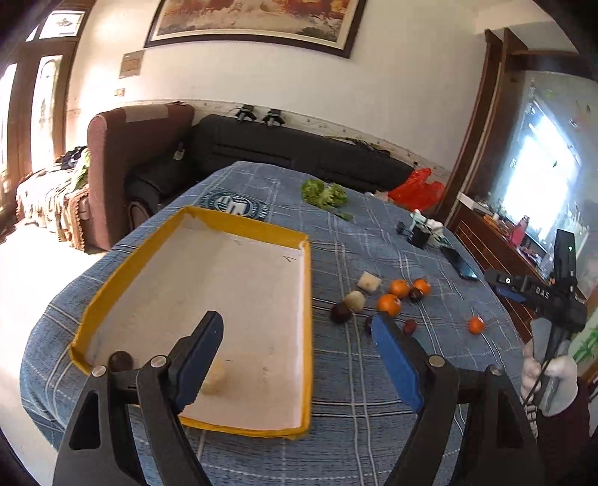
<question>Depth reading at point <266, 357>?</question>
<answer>About 226mm</answer>
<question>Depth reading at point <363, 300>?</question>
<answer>About 319mm</answer>
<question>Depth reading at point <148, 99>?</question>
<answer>About 1446mm</answer>
